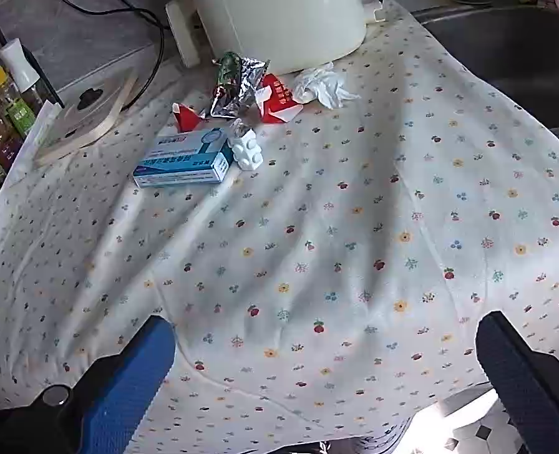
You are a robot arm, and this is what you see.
I'm checking: the surface at x=166, y=438 further than 20 centimetres from the camera? (Y/N)
Answer:
Y.
Is the surface at x=357, y=292 less than 60 centimetres away from where the picture was taken? (Y/N)
Answer:
Y.
I'd like the distance from the camera to the surface at x=264, y=347. Give it in centimeters.
Answer:
The surface at x=264, y=347 lies at roughly 24.3 centimetres from the camera.
